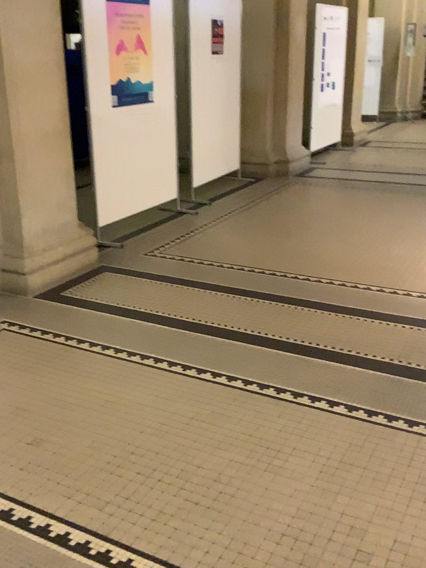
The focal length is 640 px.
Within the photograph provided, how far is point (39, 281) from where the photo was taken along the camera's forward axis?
4109 mm

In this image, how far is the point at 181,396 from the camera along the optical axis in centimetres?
286

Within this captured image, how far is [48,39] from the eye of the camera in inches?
154

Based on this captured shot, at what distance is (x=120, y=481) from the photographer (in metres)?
2.29

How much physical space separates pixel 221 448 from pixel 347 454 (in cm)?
47

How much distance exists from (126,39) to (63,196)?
1.49 metres

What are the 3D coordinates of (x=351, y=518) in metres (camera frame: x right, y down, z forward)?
(0.44, 0.75, 2.11)

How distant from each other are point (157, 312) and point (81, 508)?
68.1 inches

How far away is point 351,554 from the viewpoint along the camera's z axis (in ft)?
6.41

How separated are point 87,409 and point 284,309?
4.69 feet

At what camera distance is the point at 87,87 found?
4.75 metres

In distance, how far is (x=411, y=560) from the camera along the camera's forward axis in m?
1.93

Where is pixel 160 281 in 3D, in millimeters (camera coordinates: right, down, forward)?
(-350, -15, 4270)

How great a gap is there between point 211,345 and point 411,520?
1471mm

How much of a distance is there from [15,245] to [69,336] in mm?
917

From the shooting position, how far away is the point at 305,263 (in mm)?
4513

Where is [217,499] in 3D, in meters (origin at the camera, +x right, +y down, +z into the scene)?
(0.02, 0.73, 2.19)

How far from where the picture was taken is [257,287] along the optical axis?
4.10 meters
